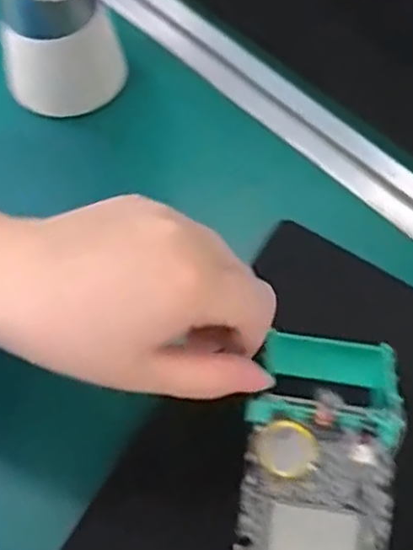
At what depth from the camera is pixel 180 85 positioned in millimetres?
458

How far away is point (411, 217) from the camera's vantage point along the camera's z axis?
0.454m

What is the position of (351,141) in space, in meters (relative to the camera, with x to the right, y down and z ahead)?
(0.102, -0.096, 0.468)

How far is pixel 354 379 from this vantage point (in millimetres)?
370

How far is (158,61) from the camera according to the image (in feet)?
1.462

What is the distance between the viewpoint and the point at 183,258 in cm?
26.9

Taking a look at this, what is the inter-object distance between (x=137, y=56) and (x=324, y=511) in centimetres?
30.3

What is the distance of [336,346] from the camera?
37.1cm

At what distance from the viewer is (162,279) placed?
268 millimetres

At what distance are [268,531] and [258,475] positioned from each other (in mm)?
25

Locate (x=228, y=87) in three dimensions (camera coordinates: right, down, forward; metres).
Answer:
(0.016, -0.136, 0.471)

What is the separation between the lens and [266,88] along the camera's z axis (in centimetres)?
47.5

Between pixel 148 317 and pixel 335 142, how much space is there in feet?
0.825

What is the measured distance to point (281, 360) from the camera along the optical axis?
14.69 inches

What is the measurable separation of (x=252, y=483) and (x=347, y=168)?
0.757 feet

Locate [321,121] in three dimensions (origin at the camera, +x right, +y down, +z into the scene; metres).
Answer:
(0.083, -0.111, 0.474)
